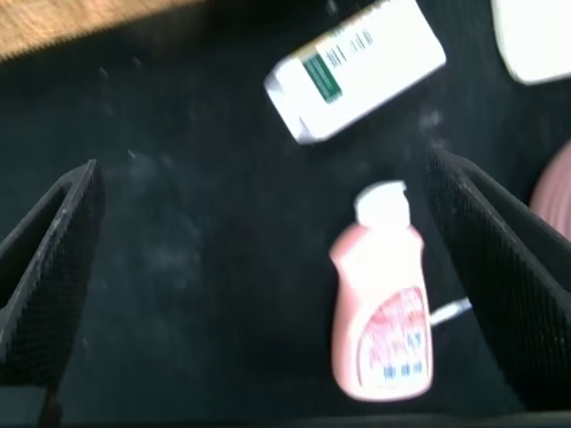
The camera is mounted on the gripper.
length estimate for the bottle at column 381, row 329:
116 mm
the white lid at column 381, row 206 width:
28 mm
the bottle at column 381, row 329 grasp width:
45 mm
